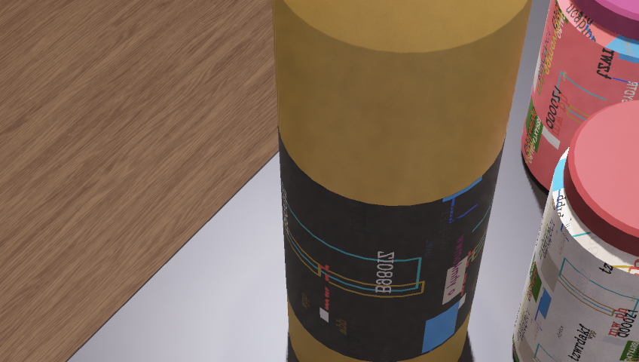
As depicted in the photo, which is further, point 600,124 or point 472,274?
point 472,274

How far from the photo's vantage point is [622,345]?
0.448 metres

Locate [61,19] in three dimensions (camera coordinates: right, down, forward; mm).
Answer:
(-457, -286, 1931)

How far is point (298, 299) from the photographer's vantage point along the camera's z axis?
482mm

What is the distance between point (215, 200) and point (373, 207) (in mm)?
1298

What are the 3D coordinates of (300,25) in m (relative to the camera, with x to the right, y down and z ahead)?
(-0.006, -0.049, 0.344)

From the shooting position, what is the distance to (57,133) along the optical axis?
176.5 centimetres

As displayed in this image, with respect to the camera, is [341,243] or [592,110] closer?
[341,243]

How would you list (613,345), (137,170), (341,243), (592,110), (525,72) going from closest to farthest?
(341,243) < (613,345) < (592,110) < (525,72) < (137,170)

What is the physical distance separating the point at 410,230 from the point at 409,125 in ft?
0.194

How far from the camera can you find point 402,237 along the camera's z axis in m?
0.408

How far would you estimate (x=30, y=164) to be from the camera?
1.726m

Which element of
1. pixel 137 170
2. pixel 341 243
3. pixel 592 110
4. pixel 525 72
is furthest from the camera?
pixel 137 170

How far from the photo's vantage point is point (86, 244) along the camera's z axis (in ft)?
5.345

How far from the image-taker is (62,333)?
153.5cm

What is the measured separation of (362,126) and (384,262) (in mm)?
78

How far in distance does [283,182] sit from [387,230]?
5.1 cm

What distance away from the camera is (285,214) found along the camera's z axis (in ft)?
1.468

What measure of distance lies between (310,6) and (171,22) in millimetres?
1623

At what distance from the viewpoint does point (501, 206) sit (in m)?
0.586

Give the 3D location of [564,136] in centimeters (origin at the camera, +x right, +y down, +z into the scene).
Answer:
(12.3, -2.2, 54.9)

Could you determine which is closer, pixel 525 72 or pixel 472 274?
pixel 472 274

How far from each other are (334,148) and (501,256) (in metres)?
0.214
